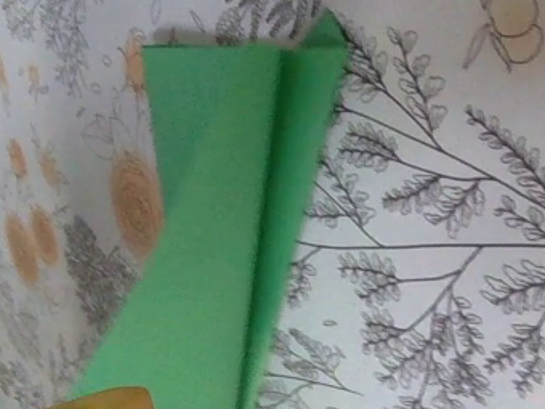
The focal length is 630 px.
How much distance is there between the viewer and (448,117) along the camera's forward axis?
0.12m

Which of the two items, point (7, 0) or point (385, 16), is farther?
point (7, 0)

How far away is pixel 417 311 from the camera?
0.459ft

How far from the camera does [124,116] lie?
0.22m

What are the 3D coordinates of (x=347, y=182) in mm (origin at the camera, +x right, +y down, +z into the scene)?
(18, -5, 146)

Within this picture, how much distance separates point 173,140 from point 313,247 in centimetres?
6.1

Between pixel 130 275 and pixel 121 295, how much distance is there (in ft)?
0.06

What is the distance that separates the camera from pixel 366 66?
0.435 feet

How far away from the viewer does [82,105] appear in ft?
0.81

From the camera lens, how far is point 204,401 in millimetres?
181

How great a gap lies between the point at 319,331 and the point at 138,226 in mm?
95

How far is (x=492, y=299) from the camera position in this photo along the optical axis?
12.3 cm

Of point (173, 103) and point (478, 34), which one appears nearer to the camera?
point (478, 34)

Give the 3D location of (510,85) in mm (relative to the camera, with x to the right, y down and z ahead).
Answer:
(43, -21, 107)

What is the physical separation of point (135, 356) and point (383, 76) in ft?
0.30

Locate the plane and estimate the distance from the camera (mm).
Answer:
[228, 276], 159 mm

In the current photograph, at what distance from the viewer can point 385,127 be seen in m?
0.13

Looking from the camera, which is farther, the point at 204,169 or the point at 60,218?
the point at 60,218
